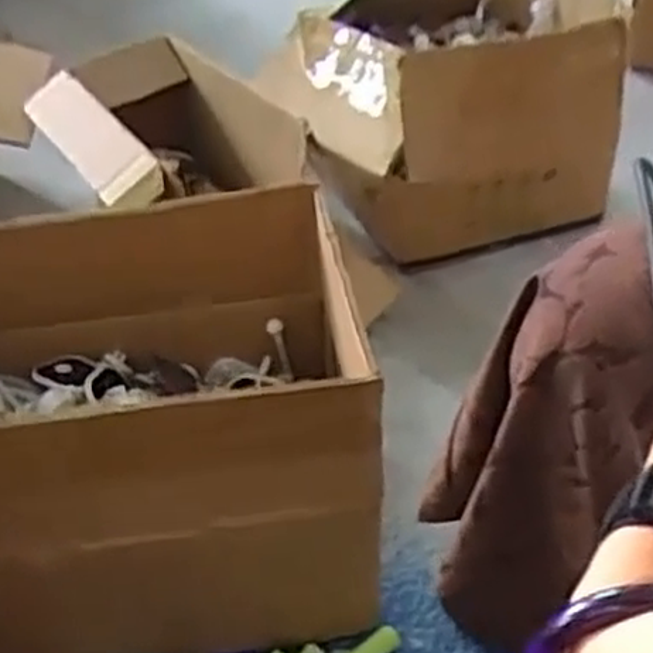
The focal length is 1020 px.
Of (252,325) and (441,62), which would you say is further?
(441,62)

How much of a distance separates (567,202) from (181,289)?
0.602 metres

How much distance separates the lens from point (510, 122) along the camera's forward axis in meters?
1.137

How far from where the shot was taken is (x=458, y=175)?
3.761 ft

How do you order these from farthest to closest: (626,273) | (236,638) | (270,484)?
(236,638), (270,484), (626,273)

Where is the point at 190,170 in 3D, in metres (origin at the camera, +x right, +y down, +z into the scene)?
(-0.165, -0.188, 1.222)

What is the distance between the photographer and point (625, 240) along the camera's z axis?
1.487ft

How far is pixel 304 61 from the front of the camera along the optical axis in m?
1.315

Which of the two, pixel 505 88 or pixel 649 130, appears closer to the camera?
pixel 505 88

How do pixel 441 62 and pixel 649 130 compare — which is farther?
pixel 649 130

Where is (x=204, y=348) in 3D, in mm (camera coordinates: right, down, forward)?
(-105, 19, 872)

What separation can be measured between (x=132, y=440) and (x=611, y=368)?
0.988 ft

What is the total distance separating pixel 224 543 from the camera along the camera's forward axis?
67.8cm

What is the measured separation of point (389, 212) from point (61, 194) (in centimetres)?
46.5

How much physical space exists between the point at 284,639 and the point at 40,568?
205 millimetres

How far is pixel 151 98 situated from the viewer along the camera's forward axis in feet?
3.850

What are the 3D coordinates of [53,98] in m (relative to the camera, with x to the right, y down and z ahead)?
(-0.285, -0.238, 1.053)

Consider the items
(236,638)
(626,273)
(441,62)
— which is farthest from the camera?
(441,62)

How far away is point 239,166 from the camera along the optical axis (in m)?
1.241

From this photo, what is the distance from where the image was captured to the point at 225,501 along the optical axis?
2.145 ft

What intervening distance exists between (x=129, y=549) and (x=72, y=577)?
46 mm

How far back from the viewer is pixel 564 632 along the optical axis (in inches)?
12.14

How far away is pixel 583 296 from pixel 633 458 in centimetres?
7.1
